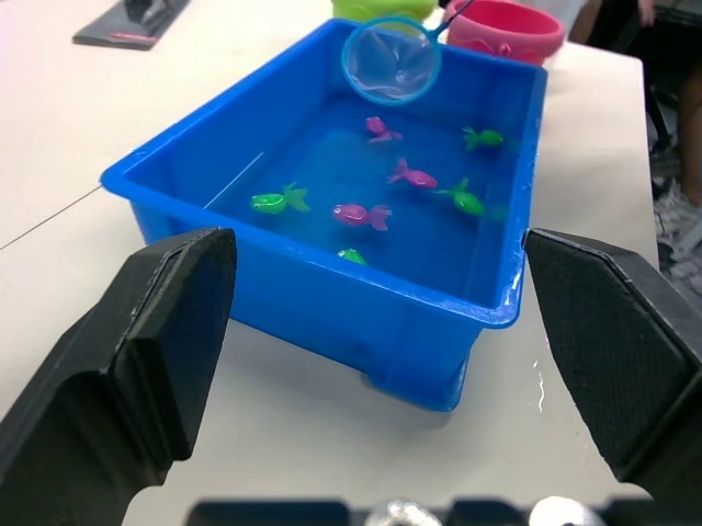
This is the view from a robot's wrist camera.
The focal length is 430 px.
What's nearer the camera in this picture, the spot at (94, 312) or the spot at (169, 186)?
spot at (94, 312)

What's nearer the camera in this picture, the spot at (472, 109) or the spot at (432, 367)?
spot at (432, 367)

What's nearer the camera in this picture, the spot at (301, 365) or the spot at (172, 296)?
spot at (172, 296)

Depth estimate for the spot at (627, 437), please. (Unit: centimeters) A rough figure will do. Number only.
6

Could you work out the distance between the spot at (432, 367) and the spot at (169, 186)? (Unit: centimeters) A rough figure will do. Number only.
16

